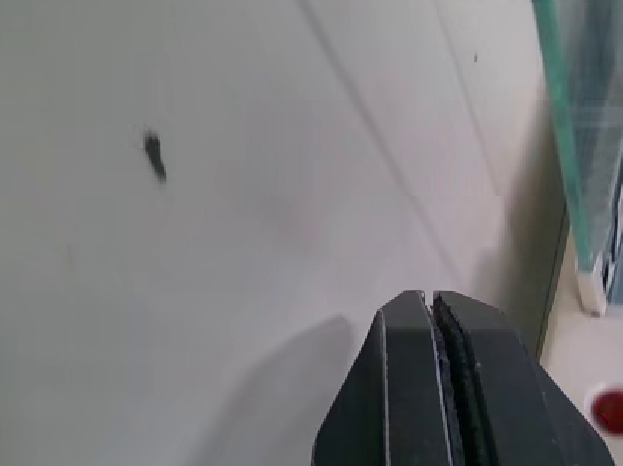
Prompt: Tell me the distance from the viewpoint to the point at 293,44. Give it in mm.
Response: 98 mm

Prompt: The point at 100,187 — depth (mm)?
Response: 71 mm

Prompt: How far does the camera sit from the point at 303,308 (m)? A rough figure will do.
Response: 0.10 m

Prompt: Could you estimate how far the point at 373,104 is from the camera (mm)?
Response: 120 mm

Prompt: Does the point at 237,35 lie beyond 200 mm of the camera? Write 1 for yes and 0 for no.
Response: 0

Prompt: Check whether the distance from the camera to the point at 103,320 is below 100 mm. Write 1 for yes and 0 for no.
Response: 1

